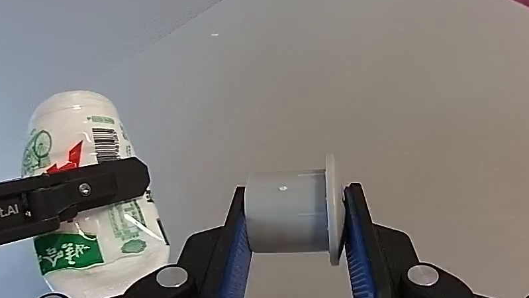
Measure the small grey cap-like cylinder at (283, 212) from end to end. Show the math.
Real size ≈ 2.2 cm
Opposite edges: (244, 214), (327, 210)
Size in the image = √((327 - 244)² + (214 - 210)²) = 83 px
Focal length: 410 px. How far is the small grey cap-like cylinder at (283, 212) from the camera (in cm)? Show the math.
Distance from the camera = focal length · real size / size in the image = 410 · 2.2 / 83 = 10.9 cm
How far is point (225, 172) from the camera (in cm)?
29.3
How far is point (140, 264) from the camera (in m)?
0.163
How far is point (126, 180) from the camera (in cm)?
16.8
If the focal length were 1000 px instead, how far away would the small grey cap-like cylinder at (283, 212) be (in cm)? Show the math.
Distance from the camera = focal length · real size / size in the image = 1000 · 2.2 / 83 = 26.5 cm
